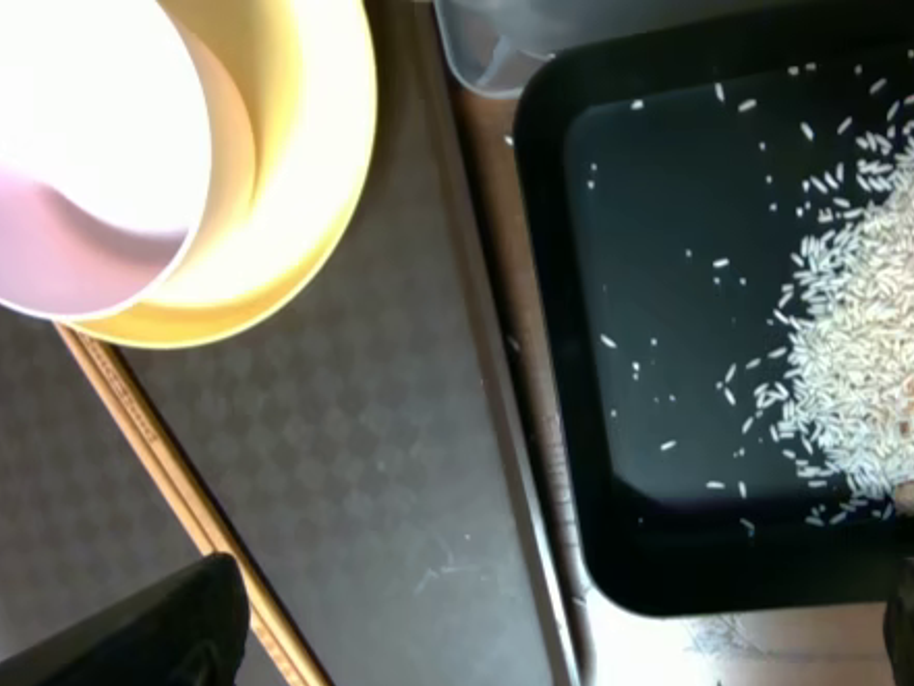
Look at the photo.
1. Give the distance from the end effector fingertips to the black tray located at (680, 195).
about 18.3 cm
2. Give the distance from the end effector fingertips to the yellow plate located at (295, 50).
about 23.6 cm
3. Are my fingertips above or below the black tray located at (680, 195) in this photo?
below
